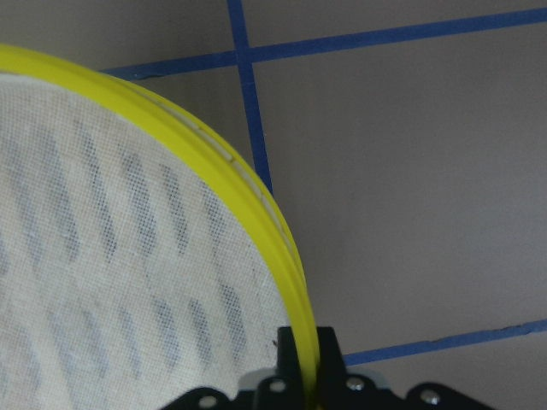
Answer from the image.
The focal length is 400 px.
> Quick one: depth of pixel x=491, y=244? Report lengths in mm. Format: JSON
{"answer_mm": 306}
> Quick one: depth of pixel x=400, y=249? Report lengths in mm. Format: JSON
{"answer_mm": 302}
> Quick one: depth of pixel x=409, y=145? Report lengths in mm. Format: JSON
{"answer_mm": 291}
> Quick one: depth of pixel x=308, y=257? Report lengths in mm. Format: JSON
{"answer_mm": 299}
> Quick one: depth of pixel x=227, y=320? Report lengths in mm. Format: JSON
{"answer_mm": 162}
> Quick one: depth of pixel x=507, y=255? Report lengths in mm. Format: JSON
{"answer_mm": 308}
